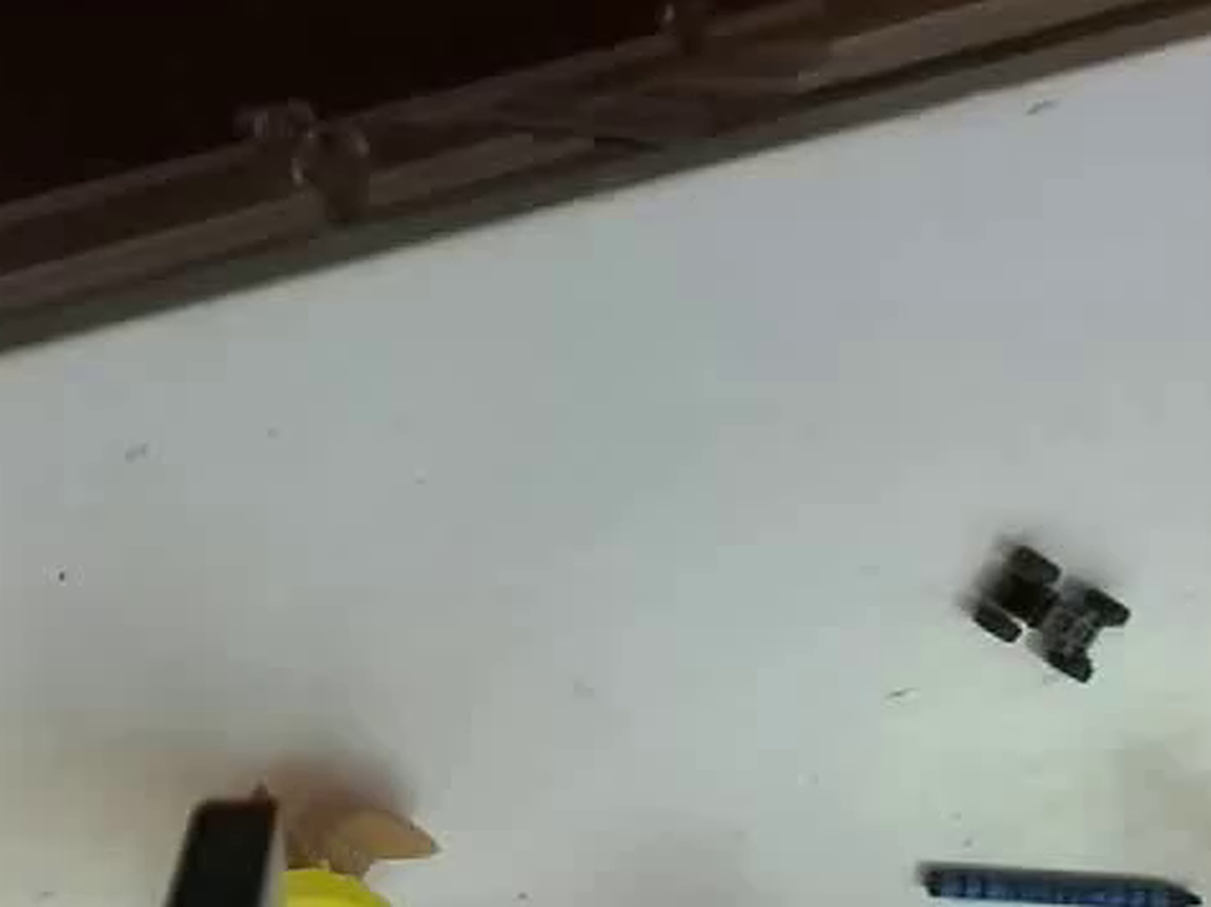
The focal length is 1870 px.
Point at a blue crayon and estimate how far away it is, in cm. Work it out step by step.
Location: (957, 877)
Edges: (921, 879), (1195, 897)
Span in pixels = √((1195 - 921)² + (897 - 879)²) = 275 px
Physical span ≈ 8.3 cm
Depth = focal length × physical span / span in pixels = 1870 × 8.3 / 275 = 56.4 cm
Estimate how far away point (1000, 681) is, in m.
0.520
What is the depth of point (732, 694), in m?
0.510
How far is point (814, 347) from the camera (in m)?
0.484
